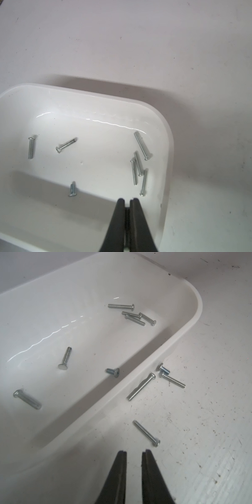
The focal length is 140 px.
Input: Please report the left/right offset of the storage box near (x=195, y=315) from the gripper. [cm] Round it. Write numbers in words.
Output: six centimetres right
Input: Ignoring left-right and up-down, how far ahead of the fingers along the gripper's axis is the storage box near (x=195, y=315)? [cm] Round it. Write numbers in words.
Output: nine centimetres
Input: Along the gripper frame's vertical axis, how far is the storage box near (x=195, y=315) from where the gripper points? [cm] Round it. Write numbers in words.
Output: seven centimetres up
